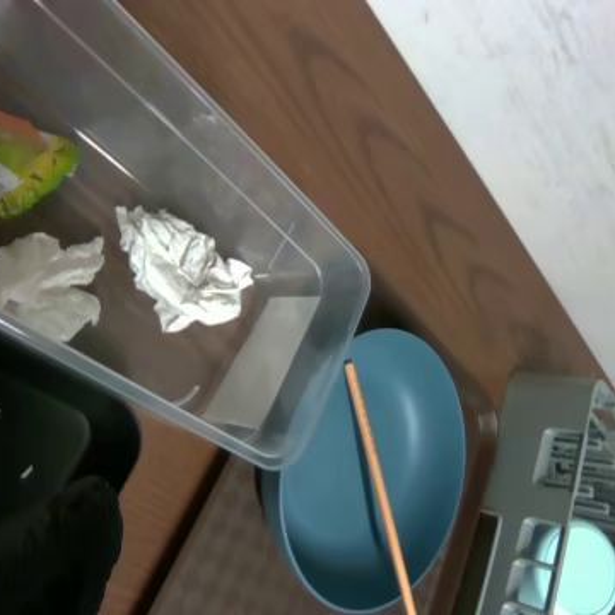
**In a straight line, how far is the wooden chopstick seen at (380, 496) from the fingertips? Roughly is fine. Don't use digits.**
thirty-seven centimetres

